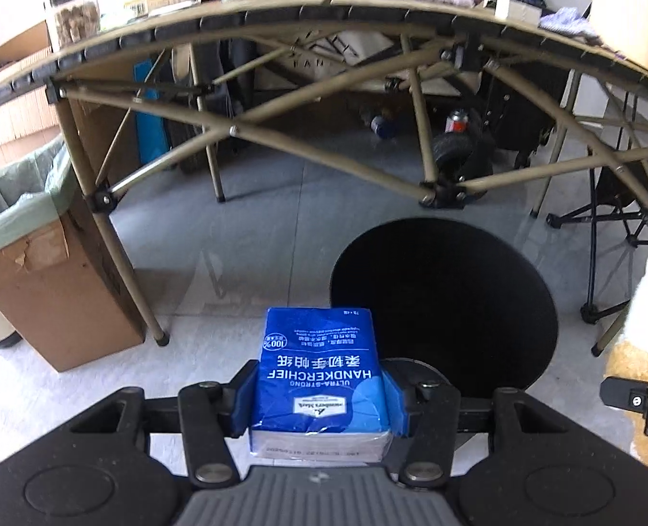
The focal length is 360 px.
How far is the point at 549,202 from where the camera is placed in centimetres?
90.1

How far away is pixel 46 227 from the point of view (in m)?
0.357

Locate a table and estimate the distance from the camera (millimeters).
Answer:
[275,14], 173 millimeters

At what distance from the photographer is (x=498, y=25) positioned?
0.536ft

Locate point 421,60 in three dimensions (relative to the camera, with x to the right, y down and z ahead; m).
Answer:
(0.082, -0.172, 0.260)

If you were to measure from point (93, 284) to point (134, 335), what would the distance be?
14.3 centimetres

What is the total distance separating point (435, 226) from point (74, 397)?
0.650m

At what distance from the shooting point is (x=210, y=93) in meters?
0.675

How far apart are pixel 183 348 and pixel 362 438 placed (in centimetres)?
54.8

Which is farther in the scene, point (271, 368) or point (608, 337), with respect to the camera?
point (608, 337)

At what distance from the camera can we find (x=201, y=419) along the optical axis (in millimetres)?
77

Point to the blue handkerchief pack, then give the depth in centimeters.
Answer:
(321, 373), 13.2 centimeters

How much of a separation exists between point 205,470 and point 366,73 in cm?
30.2

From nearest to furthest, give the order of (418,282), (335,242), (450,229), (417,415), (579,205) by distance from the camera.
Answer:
(417,415)
(450,229)
(418,282)
(335,242)
(579,205)

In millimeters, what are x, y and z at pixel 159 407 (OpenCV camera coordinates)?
(-47, 41, 88)

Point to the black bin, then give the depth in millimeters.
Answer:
(443, 306), 453 millimeters

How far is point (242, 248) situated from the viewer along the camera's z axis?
0.765 metres

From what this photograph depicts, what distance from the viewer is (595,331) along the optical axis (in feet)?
1.903

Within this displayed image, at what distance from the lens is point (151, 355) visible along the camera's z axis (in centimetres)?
57.1

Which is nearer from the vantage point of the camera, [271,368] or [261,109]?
[271,368]
